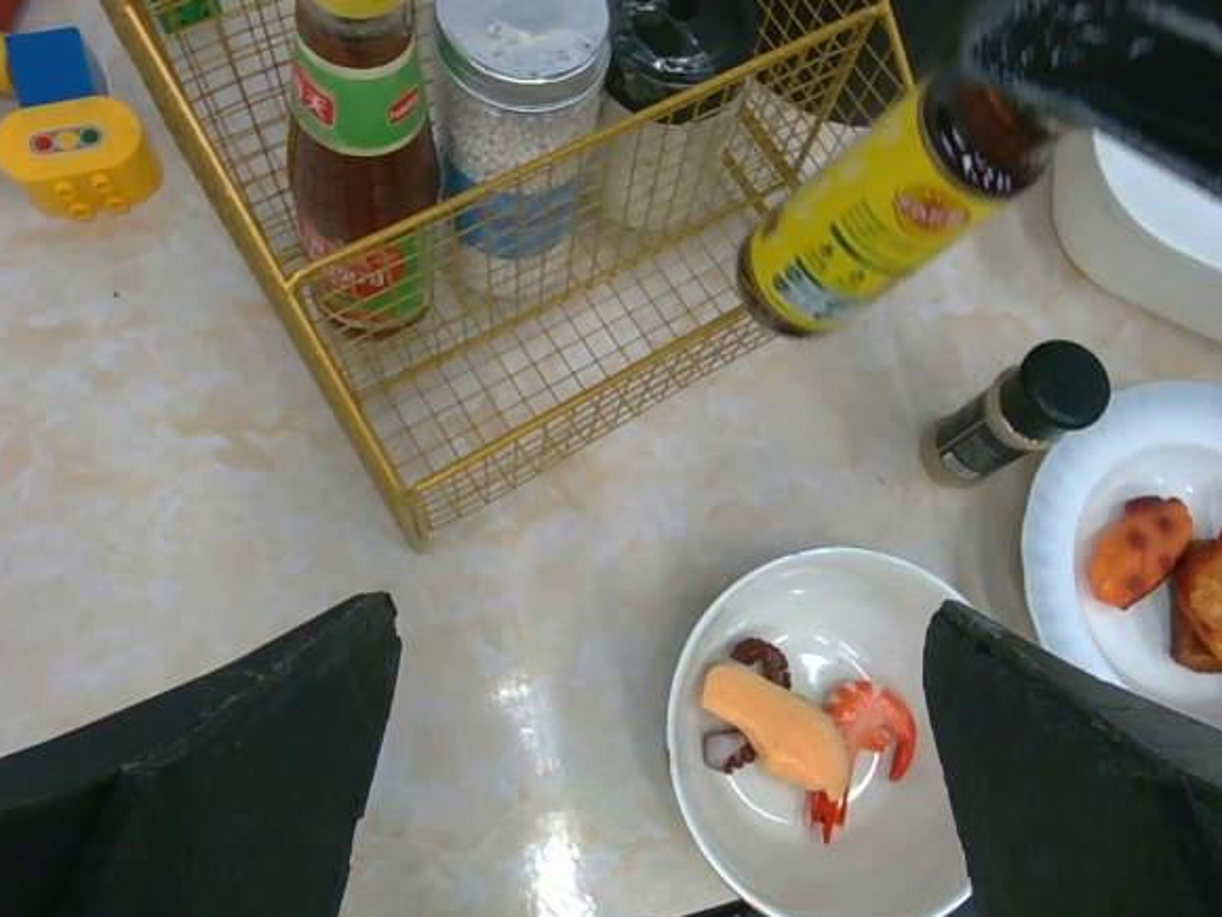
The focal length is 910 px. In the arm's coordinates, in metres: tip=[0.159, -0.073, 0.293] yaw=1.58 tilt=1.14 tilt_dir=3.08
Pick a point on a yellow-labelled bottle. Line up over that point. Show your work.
Yellow-labelled bottle: pixel (955, 148)
Going straight down, the gripper lands at: (552, 710)
Error right in the image ≈ 0.076 m
Error up in the image ≈ 0.117 m
Image right, in the arm's axes = (cos(yaw), sin(yaw)) = (cos(1.58), sin(1.58)) = (-0.009, 1.000)
Image up, in the arm's axes = (-sin(yaw), cos(yaw)) = (-1.000, -0.009)
Move = error right × image right + error up × image up = 0.076 × (-0.009, 1.000) + 0.117 × (-1.000, -0.009) = (-0.118, 0.075) m
New position = tip + move = (0.159, -0.073) + (-0.118, 0.075) = (0.041, 0.002) m
Distance to move = √((-0.118)² + 0.075²) = 0.140 m
Lined up before moving (within 0.02 m)? 0.140 ≥ 0.02, so no
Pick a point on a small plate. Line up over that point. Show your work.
Small plate: pixel (1185, 441)
Going straight down, the gripper lands at: (552, 710)
Error right in the image ≈ 0.324 m
Error up in the image ≈ 0.139 m
Image right, in the arm's axes = (cos(yaw), sin(yaw)) = (cos(1.58), sin(1.58)) = (-0.009, 1.000)
Image up, in the arm's axes = (-sin(yaw), cos(yaw)) = (-1.000, -0.009)
Move = error right × image right + error up × image up = 0.324 × (-0.009, 1.000) + 0.139 × (-1.000, -0.009) = (-0.142, 0.323) m
New position = tip + move = (0.159, -0.073) + (-0.142, 0.323) = (0.017, 0.250) m
Distance to move = √((-0.142)² + 0.323²) = 0.353 m
Lined up before moving (within 0.02 m)? 0.353 ≥ 0.02, so no
